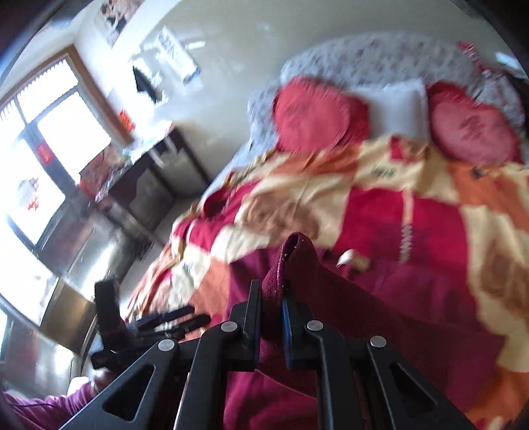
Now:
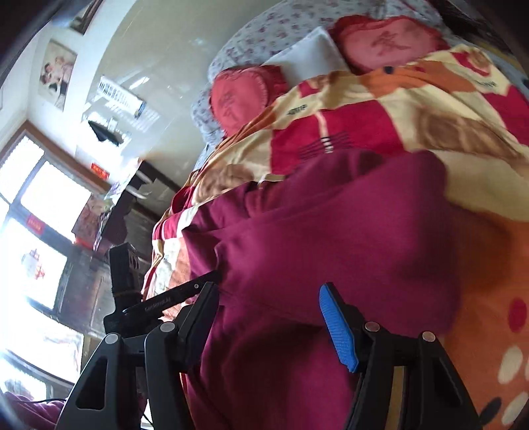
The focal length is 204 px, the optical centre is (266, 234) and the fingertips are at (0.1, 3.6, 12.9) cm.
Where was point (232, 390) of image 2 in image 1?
out of view
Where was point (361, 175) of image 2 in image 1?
[443, 316]
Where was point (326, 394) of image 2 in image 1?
out of view
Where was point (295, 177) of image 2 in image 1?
[388, 283]
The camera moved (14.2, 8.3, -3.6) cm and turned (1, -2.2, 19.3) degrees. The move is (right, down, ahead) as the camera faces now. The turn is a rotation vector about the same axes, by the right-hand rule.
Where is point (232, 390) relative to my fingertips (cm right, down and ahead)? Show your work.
In image 1: out of view, so can't triangulate
Estimated depth ≈ 20.4 cm
Right of the camera ≈ -4.4 cm
Down from the camera ≈ 20.2 cm
Offset = (right, down, depth) − fingertips = (-4.4, 20.2, 20.4) − (0.1, 3.6, 12.9) = (-4.5, 16.6, 7.5) cm
Is that point where the fingertips would close? no
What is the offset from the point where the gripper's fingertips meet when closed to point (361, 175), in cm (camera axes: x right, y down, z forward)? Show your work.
In image 1: (443, 316)
Lens distortion: too large to triangulate
Estimated depth ≈ 19.1 cm
Right of the camera ≈ 10.0 cm
Down from the camera ≈ -6.1 cm
Offset = (right, down, depth) − fingertips = (10.0, -6.1, 19.1) − (0.1, 3.6, 12.9) = (9.9, -9.7, 6.2) cm
Is that point where the fingertips would close? no
